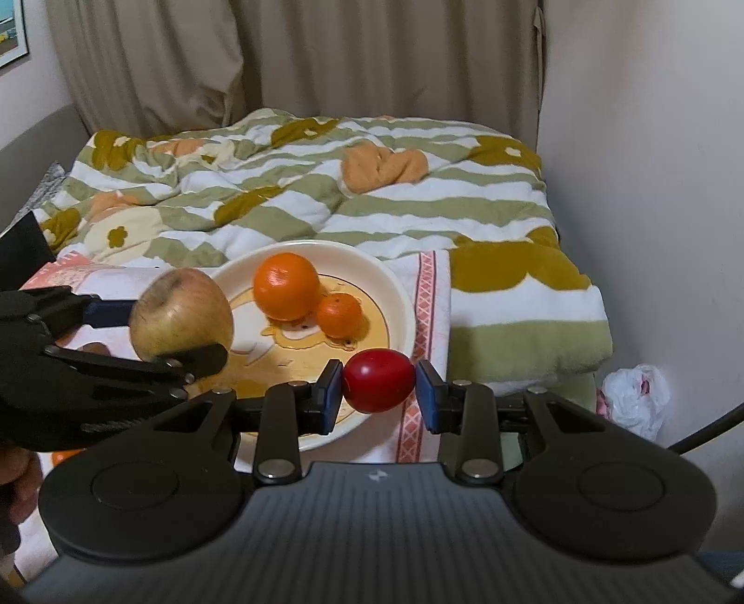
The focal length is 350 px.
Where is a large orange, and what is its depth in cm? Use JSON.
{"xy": [287, 286], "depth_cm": 27.0}
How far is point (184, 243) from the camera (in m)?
0.704
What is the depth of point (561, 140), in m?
0.891
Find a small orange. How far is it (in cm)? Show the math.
Position in the image: (340, 315)
Edge pixels: (315, 315), (362, 315)
Size in pixels = 362 - 315 = 47 px
Actual size ~ 3.7 cm
Depth = focal length * actual size / size in pixels = 350 * 3.7 / 47 = 27.6 cm
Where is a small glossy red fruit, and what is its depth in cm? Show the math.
Position in the image: (378, 382)
Edge pixels: (377, 348), (380, 412)
Size in pixels = sqrt((380 - 377)**2 + (412 - 348)**2) = 64 px
Actual size ~ 2.6 cm
Depth = focal length * actual size / size in pixels = 350 * 2.6 / 64 = 14.2 cm
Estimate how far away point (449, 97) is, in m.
1.189
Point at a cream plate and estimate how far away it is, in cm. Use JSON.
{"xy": [409, 321], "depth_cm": 25.0}
